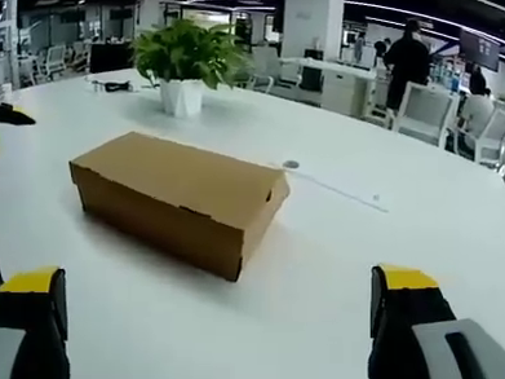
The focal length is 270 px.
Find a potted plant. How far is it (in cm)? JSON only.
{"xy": [182, 56], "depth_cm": 76.7}
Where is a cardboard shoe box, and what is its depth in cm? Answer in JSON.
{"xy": [203, 205], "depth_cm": 31.3}
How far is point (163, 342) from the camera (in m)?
0.232
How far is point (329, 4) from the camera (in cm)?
451.5
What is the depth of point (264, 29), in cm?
569.5
